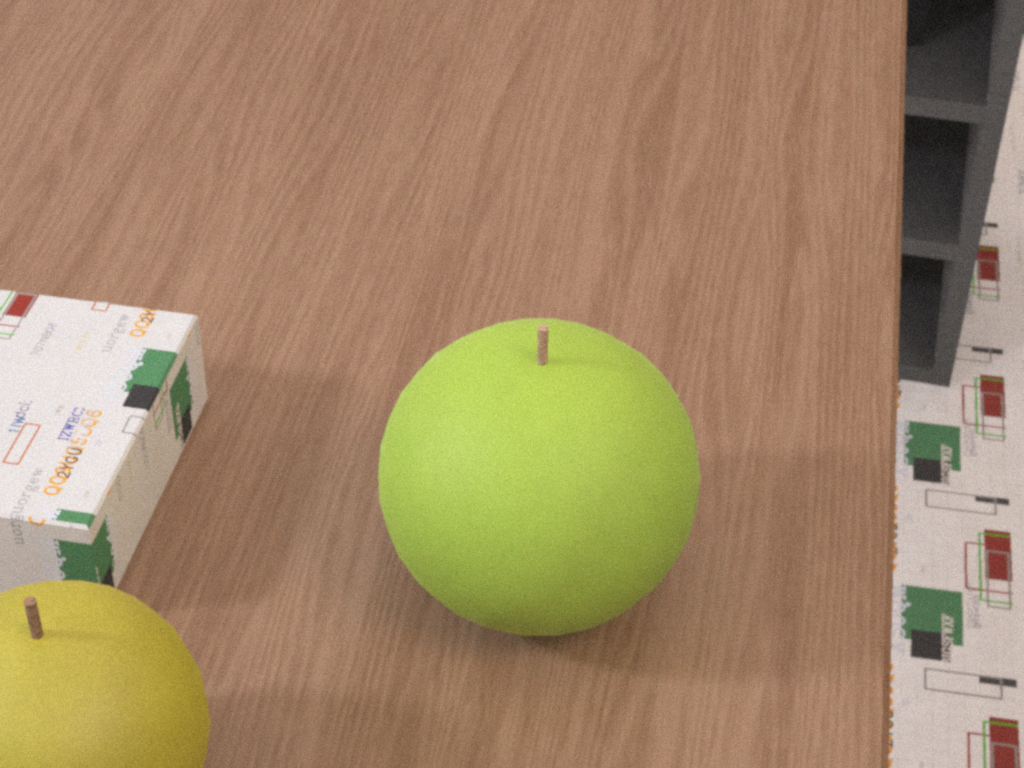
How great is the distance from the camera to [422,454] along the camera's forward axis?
1.438 ft

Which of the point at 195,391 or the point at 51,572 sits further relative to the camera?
the point at 195,391

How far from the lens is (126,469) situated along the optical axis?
1.570ft

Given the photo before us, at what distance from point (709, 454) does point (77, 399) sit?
16.9cm

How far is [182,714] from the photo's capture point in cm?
39.9

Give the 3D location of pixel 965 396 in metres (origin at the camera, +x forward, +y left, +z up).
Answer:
(1.763, -0.417, -0.011)

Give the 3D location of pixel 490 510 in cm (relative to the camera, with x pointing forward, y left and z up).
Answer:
(42.9, 0.5, -2.8)

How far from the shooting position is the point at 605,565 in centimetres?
43.4

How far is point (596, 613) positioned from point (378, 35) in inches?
12.35

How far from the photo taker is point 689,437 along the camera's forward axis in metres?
0.453

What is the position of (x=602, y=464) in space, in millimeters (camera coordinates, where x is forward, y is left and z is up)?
(430, -20, -18)

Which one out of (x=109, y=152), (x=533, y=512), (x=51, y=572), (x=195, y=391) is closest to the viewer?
(x=533, y=512)

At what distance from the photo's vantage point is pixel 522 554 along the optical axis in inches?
16.93

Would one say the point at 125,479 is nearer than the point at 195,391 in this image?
Yes

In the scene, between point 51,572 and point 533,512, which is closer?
point 533,512

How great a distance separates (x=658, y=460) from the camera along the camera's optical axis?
0.438 metres

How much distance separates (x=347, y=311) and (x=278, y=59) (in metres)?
0.148

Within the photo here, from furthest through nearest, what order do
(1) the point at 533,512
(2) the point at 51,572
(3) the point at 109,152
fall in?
(3) the point at 109,152
(2) the point at 51,572
(1) the point at 533,512

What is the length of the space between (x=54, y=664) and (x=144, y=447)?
0.361 feet

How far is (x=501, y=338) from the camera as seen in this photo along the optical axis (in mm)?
451

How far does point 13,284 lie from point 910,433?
125.4cm

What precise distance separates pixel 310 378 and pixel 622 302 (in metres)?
0.098

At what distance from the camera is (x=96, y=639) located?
1.292 feet
